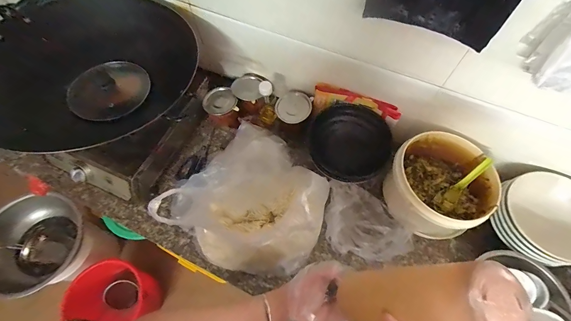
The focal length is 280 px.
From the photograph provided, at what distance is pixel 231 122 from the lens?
0.80 m

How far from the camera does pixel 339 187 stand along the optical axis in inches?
26.98

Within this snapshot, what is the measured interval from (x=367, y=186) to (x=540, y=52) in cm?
41.5

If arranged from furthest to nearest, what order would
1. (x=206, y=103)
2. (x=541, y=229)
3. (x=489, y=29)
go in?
(x=206, y=103), (x=541, y=229), (x=489, y=29)

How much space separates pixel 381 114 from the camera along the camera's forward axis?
26.14 inches

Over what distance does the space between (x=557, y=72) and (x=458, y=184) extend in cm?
29.6

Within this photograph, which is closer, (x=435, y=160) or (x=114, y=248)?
(x=435, y=160)

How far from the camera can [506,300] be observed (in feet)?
0.77

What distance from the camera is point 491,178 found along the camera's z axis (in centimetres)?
59.2

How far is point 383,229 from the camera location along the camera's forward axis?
615 mm

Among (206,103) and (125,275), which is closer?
(206,103)

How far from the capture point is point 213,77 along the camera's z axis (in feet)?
2.85

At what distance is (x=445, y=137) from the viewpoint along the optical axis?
2.053 feet

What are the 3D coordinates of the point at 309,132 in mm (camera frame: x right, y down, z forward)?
(59, -69, 696)

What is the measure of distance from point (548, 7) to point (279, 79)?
1.773 feet

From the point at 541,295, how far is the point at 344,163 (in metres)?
0.45

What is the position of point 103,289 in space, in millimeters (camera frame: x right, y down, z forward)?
(-761, 542, 1174)

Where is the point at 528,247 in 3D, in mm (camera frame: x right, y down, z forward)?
(490, 175, 565)

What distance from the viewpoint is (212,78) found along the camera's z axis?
86.8 centimetres

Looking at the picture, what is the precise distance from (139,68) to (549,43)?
0.78m

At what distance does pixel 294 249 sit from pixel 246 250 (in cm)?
10.7

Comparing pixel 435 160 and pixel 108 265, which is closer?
pixel 435 160

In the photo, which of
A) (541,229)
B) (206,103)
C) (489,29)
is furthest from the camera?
(206,103)
